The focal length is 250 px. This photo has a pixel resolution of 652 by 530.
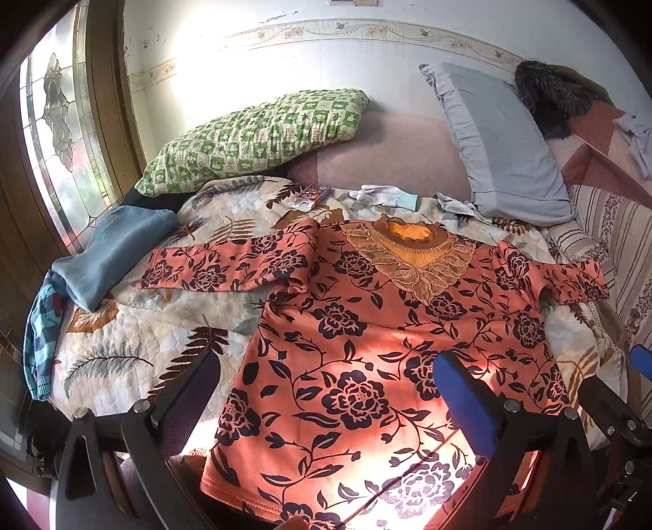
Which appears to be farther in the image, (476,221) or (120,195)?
(120,195)

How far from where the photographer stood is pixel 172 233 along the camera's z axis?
0.526 meters

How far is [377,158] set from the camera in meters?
0.607

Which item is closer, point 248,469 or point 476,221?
point 248,469

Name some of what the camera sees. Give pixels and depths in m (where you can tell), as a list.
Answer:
- green checked pillow [253, 139]: 0.546 m
- orange floral blouse [367, 347]: 0.307 m
- white glove [387, 196]: 0.593 m
- folded blue garment [110, 253]
- grey pillow [501, 143]: 0.457 m
- leaf-print quilt [135, 334]: 0.314 m

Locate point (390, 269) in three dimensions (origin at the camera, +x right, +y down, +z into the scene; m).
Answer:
(0.113, -0.019, 0.423)

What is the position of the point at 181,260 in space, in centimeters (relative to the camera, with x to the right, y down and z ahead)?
(-28.9, -4.0, 44.4)

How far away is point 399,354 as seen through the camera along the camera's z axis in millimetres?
294

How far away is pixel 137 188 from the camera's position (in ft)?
1.754

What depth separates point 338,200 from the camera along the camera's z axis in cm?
61.0

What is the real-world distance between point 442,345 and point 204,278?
401mm

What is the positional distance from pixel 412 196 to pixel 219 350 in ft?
1.809

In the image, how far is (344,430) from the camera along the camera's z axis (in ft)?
0.777

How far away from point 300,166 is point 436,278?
0.485 meters

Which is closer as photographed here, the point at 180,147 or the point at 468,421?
the point at 468,421

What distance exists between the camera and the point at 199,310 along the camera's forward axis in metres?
0.362

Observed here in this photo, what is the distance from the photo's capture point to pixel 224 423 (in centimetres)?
22.9

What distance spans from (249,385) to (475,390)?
0.835 ft
